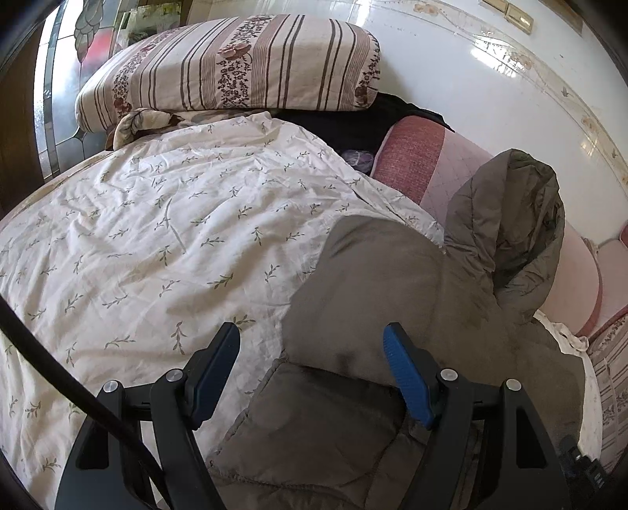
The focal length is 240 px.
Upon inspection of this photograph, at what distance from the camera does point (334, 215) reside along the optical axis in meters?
0.35

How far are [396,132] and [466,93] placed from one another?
31.4 cm

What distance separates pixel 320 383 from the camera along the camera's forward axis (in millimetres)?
152

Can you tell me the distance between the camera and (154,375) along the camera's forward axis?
137mm

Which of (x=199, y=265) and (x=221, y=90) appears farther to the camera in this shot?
(x=221, y=90)

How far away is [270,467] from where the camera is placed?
101 mm

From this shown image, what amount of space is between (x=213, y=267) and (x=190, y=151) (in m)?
0.27

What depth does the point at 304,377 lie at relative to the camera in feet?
0.51

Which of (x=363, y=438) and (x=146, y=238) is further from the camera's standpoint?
(x=146, y=238)

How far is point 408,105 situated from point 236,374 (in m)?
0.65

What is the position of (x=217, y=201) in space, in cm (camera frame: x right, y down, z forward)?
(-12.8, -8.2, 29.7)

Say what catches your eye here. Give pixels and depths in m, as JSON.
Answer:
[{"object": "bed", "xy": [157, 235], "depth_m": 0.230}]

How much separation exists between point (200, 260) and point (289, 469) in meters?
0.20

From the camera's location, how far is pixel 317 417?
131 millimetres

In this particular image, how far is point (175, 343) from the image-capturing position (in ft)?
0.52

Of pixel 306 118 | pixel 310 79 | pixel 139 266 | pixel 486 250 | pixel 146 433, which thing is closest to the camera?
pixel 146 433

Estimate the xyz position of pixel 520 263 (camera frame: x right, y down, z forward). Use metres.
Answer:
(0.384, 0.001, 0.324)

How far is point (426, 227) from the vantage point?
1.279 feet
